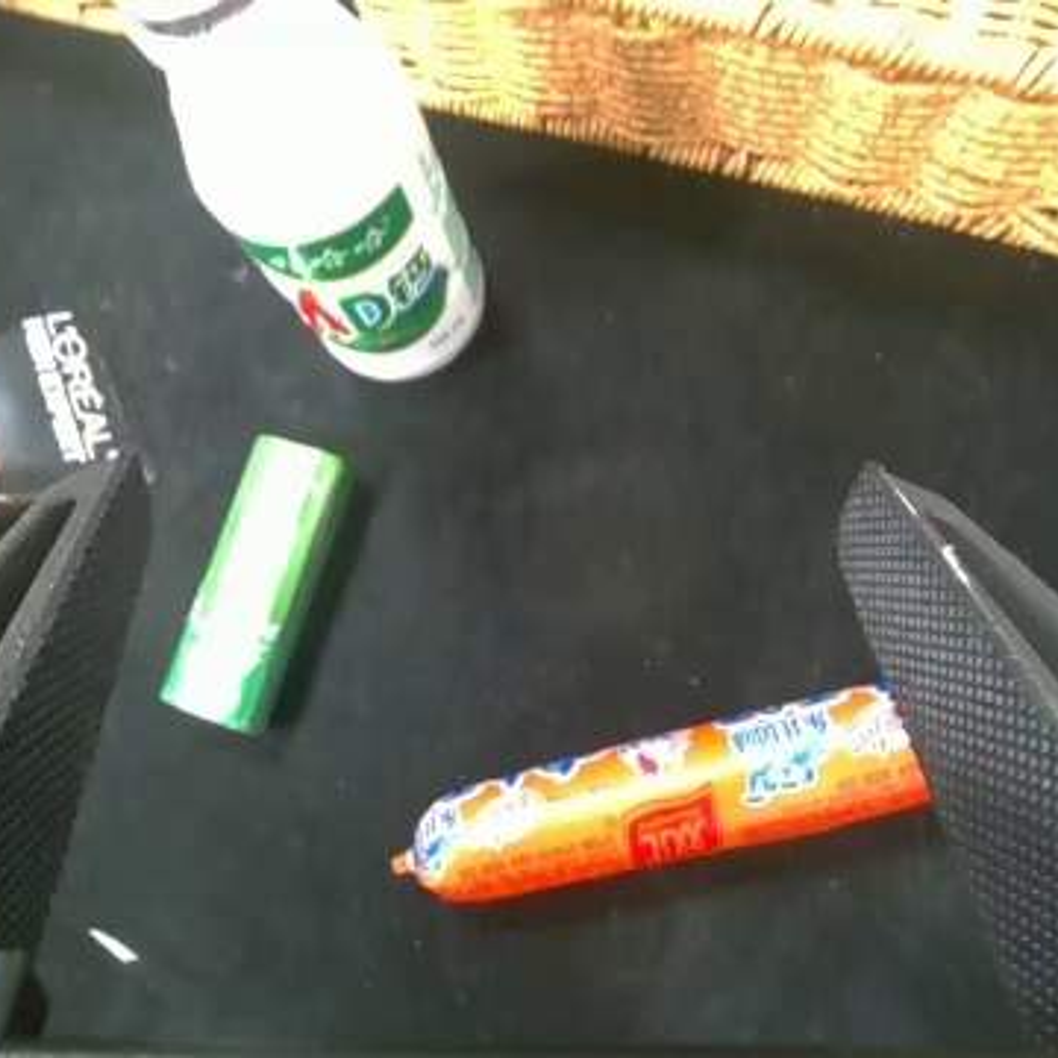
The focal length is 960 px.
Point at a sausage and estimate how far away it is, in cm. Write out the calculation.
Location: (665, 800)
Opposite edges: (640, 742), (670, 862)
Size in the image = √((670 - 640)² + (862 - 742)²) = 124 px
Actual size ≈ 2.9 cm
Distance from the camera = focal length · actual size / size in the image = 960 · 2.9 / 124 = 22.5 cm
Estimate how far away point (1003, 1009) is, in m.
0.221
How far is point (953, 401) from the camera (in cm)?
24.7
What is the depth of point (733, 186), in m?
0.274
